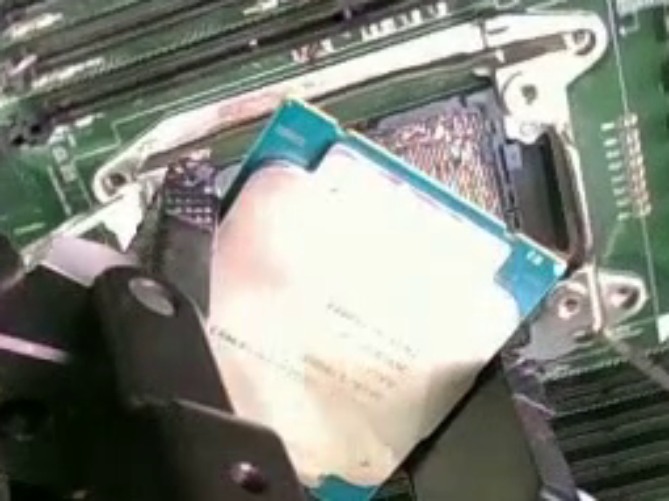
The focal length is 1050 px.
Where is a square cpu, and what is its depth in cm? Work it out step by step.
Pixel: (365, 295)
Endpoints: (217, 233), (465, 394)
Apparent size = √((465 − 217)² + (394 − 233)²) = 296 px
Physical size ≈ 4.2 cm
Depth = focal length × physical size / apparent size = 1050 × 4.2 / 296 = 14.9 cm
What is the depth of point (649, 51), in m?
0.195
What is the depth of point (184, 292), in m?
0.121
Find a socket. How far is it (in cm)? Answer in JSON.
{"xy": [473, 137], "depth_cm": 20.1}
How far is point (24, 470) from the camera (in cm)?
10.7
